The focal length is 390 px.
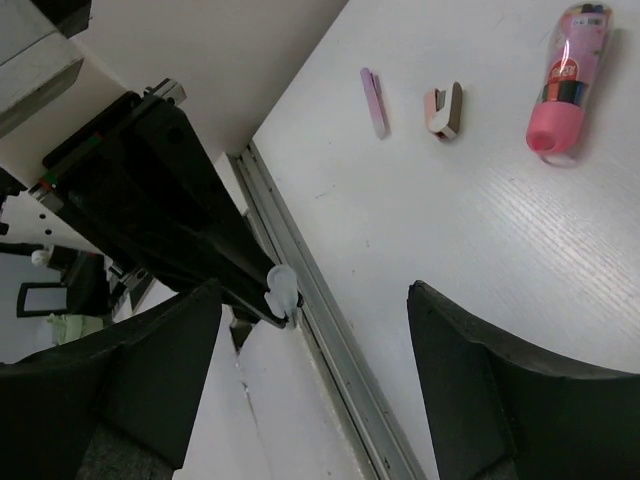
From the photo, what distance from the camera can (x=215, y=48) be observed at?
2.258 ft

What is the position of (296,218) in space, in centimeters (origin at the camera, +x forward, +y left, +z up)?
(62.2, 5.1, 3.0)

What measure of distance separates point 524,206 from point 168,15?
0.61m

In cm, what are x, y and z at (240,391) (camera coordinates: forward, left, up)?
(60.7, 13.7, -23.9)

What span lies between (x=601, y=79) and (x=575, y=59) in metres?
0.04

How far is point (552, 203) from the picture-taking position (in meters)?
0.36

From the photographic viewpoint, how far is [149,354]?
0.301ft

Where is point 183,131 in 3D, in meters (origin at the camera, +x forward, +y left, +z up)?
(0.176, 0.065, 0.048)

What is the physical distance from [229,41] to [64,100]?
619 mm

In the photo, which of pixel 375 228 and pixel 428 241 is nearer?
pixel 428 241

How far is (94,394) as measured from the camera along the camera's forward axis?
0.07 metres

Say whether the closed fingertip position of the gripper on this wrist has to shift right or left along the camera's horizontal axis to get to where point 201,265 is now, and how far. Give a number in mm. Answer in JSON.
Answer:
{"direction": "left", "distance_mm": 56}

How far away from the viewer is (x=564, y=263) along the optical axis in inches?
13.53

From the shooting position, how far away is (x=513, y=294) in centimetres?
36.7

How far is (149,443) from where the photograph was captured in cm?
9.2

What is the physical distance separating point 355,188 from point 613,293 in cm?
32.2

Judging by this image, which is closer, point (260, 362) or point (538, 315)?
point (538, 315)

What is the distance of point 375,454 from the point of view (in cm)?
42.4

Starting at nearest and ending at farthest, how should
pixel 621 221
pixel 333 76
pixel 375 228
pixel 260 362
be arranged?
pixel 621 221, pixel 375 228, pixel 260 362, pixel 333 76

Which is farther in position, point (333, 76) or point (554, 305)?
point (333, 76)

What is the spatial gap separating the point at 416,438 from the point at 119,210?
36.3 centimetres

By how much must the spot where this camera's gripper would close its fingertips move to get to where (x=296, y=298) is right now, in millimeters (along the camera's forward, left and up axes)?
(59, 11, -13)

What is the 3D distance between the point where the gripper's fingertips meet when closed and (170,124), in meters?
0.10

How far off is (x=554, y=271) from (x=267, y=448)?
42.7 cm

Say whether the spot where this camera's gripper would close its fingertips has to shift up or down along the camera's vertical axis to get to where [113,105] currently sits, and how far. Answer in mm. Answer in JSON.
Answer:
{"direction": "up", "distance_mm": 76}

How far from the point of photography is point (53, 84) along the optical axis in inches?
4.97

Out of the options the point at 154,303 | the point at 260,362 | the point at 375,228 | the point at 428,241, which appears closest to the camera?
the point at 428,241
